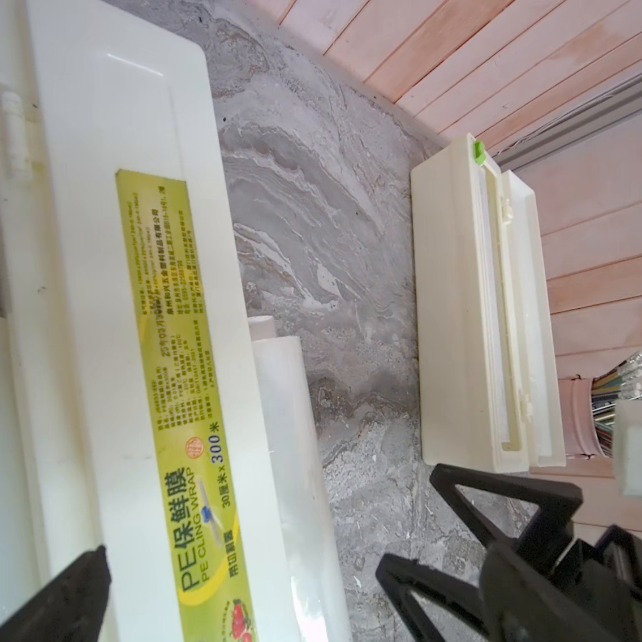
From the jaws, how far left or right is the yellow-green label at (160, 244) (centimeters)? About 5.2 cm left.
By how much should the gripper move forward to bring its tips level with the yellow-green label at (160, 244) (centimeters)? Still 9.0 cm.
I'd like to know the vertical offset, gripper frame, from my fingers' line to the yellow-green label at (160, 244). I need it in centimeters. Shift 5.4 cm up to line up.
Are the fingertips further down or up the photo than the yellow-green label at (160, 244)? In the photo, the fingertips appear further down.
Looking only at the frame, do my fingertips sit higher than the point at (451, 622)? Yes.
